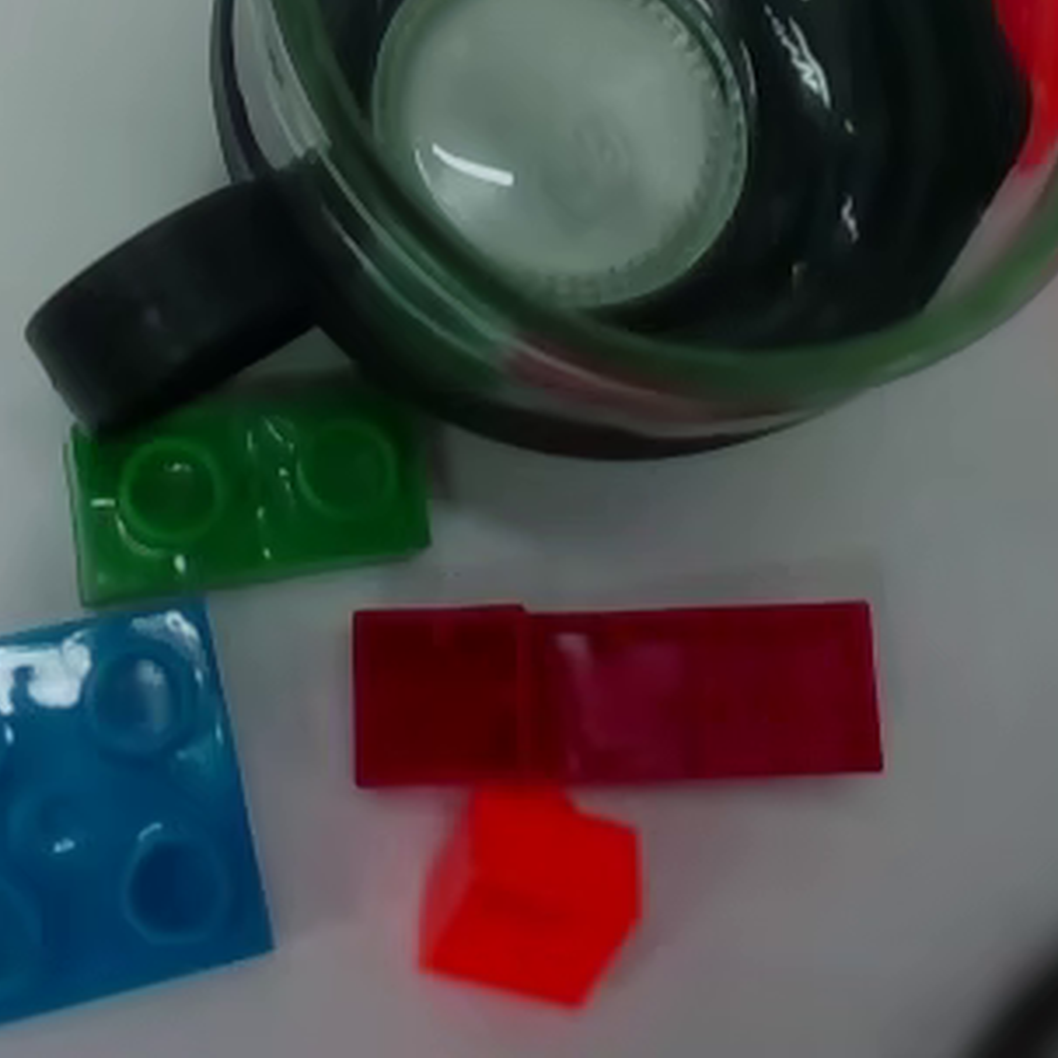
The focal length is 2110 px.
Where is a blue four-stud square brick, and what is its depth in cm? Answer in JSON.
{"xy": [57, 815], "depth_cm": 18.4}
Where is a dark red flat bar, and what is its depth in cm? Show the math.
Pixel: (612, 693)
Opposite edges: (350, 699), (877, 692)
Size in pixels = √((877 - 350)² + (699 - 692)²) = 527 px
Physical size ≈ 4.9 cm
Depth = focal length × physical size / size in pixels = 2110 × 4.9 / 527 = 19.6 cm
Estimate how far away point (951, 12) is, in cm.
19.6
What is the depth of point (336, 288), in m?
0.183
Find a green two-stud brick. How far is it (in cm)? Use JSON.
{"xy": [253, 490], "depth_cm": 19.4}
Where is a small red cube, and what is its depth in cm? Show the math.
Pixel: (525, 895)
Opposite edges: (429, 867), (636, 918)
Size in pixels = √((636 - 429)² + (918 - 867)²) = 213 px
Physical size ≈ 1.9 cm
Depth = focal length × physical size / size in pixels = 2110 × 1.9 / 213 = 18.8 cm
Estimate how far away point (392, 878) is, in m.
0.193
